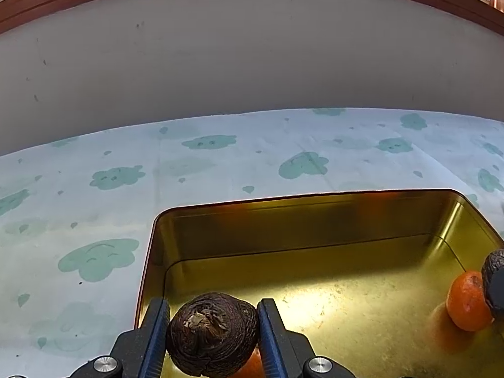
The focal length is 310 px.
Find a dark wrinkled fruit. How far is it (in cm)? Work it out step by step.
Pixel: (213, 333)
Opposite edges: (170, 320), (252, 351)
Apparent size = √((252 - 170)² + (351 - 320)²) = 88 px
Actual size ≈ 3.2 cm
Depth = focal length × actual size / apparent size = 310 × 3.2 / 88 = 11.3 cm
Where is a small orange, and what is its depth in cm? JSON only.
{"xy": [466, 306], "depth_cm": 13.9}
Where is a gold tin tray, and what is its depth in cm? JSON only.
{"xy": [358, 272], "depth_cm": 20.2}
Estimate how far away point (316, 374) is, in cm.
7.4
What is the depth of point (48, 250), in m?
0.25
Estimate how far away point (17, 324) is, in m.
0.19
